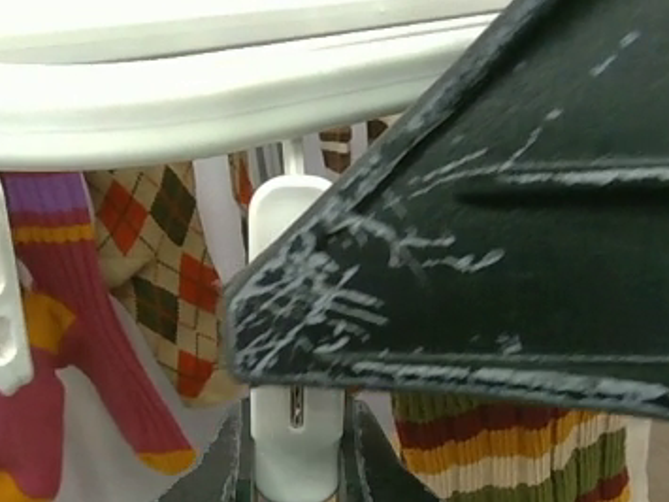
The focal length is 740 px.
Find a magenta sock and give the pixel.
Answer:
(32, 389)

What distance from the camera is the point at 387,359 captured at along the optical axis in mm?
85

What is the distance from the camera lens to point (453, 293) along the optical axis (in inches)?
3.26

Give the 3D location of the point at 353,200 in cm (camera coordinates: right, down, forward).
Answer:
(0.2, -0.5, 8.4)

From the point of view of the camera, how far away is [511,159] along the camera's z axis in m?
0.080

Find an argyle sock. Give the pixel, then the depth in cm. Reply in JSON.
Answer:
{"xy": [161, 268], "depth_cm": 53.3}

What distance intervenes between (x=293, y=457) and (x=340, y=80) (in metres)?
0.061

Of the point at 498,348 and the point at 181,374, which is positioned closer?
the point at 498,348

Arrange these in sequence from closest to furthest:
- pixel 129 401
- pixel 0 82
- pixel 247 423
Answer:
pixel 0 82
pixel 247 423
pixel 129 401

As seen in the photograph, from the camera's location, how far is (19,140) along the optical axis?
4.01 inches

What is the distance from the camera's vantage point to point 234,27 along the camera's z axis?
213mm

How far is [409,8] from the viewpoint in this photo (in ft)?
0.812

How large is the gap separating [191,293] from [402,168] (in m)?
0.481

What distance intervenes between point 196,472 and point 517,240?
2.14 inches

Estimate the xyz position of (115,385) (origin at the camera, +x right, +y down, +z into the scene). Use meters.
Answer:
(-0.155, 0.096, 0.513)

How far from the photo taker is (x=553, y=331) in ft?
0.264

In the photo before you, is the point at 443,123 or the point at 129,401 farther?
the point at 129,401

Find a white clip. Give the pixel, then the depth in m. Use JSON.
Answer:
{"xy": [298, 448], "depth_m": 0.116}

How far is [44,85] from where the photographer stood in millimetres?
102
